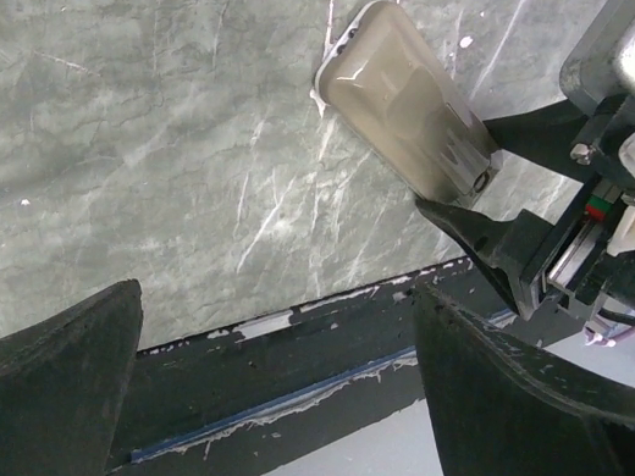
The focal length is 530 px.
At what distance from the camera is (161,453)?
26.8 cm

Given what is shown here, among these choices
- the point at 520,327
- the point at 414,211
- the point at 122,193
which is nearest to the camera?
the point at 122,193

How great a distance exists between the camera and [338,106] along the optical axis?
0.760 ft

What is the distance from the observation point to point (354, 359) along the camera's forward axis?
332 mm

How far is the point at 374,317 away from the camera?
1.065ft

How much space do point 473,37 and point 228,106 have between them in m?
0.14

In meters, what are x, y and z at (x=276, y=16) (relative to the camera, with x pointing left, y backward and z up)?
(0.016, -0.204, 0.087)

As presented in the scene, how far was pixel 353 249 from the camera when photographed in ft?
0.94

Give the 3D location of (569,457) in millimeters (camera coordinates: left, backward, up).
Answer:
(-30, -65, -26)

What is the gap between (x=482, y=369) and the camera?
0.09 m

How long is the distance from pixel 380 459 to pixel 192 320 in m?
0.23

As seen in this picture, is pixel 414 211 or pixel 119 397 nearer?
pixel 119 397

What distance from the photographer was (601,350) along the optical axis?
1.860ft

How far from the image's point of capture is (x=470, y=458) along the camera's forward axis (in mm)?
100

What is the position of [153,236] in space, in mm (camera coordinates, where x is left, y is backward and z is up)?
(69, -217, 1)

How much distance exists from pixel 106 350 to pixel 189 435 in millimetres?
175

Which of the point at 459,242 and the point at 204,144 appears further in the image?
the point at 459,242

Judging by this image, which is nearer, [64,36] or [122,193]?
[64,36]

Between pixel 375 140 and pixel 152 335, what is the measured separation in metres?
0.14

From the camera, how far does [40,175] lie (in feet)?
0.59

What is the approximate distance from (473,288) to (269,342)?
163 millimetres

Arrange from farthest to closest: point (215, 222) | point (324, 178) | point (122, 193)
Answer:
point (324, 178) → point (215, 222) → point (122, 193)

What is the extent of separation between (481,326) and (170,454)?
8.52 inches
